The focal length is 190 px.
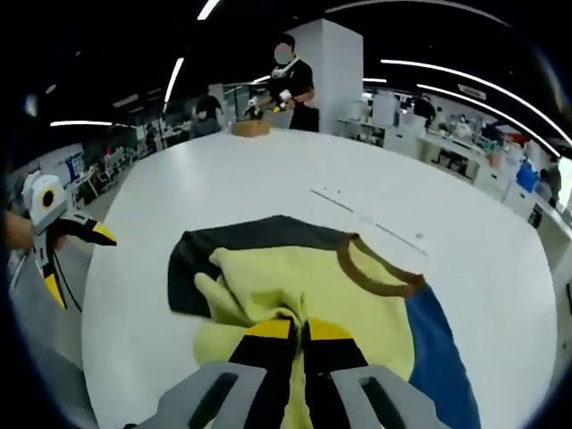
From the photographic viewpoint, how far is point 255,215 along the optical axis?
1.146ft

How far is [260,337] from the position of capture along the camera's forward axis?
8.3cm

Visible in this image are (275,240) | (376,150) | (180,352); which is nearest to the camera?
(180,352)

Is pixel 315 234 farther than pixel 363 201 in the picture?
No

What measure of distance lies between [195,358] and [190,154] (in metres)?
1.013

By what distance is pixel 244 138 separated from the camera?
3.437ft

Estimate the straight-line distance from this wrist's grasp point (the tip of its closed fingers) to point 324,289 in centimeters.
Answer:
8.6

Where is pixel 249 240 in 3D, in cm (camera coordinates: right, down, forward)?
(-6.9, 1.8, 28.7)

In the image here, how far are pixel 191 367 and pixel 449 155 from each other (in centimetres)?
494.5

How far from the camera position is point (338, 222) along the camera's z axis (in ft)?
1.071

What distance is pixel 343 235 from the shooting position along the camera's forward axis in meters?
0.291

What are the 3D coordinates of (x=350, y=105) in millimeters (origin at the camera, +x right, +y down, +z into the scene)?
(795, -1745, 2196)

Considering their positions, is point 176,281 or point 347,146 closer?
point 176,281

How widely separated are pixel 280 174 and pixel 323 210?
213 millimetres

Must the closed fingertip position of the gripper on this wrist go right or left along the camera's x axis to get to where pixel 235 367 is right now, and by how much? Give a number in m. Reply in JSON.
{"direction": "left", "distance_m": 0.034}

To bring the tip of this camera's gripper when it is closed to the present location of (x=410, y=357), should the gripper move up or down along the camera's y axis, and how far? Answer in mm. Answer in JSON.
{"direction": "down", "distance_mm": 72}

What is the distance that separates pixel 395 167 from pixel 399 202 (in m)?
0.275

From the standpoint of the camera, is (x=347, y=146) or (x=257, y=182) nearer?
(x=257, y=182)

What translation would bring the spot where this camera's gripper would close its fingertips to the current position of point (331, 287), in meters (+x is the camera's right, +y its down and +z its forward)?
(0.031, 0.013, 0.084)

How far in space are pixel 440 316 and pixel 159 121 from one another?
19.817 feet

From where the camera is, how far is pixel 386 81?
148.39 inches

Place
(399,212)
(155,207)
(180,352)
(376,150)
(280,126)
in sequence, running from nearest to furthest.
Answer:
(180,352), (399,212), (155,207), (376,150), (280,126)

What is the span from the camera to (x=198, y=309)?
0.186m

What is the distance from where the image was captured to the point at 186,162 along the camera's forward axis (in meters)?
0.731

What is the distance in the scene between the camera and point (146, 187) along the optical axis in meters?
0.545

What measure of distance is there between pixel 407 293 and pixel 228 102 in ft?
19.760

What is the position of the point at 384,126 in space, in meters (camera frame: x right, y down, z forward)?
(1.085, -1.237, 1.862)
